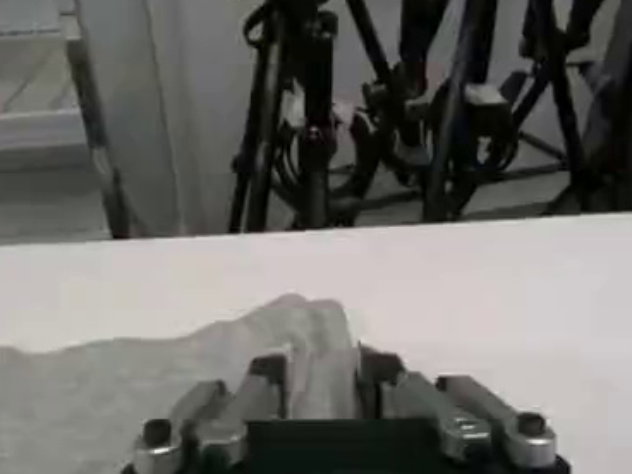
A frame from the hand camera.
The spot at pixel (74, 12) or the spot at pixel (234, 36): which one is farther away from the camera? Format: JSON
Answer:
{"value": "spot at pixel (234, 36)"}
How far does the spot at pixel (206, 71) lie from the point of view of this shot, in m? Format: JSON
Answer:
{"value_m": 1.152}
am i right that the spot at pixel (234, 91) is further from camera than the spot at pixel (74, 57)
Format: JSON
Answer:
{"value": true}
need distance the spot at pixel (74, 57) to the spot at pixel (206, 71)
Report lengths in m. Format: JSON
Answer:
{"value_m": 0.654}
